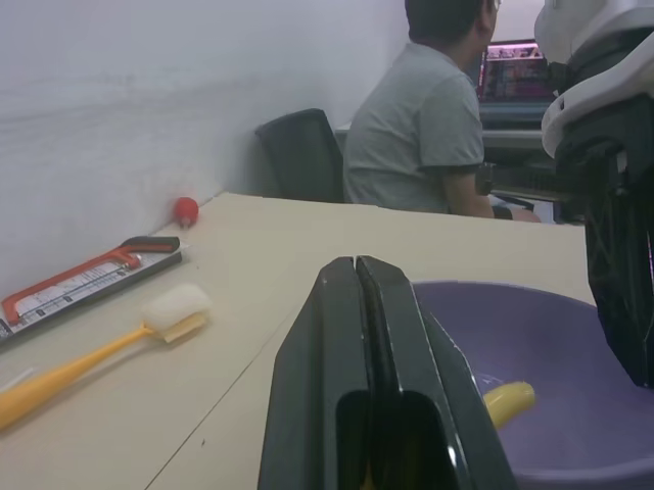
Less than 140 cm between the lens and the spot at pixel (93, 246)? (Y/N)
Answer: Y.
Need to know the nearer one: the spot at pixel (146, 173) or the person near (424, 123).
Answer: The spot at pixel (146, 173).
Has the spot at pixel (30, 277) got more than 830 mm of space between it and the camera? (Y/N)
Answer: N.
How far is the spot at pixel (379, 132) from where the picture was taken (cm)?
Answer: 92.7 cm.
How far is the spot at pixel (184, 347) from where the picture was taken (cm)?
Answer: 44.7 cm.
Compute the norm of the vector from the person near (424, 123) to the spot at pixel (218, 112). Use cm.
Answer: 44.0 cm.
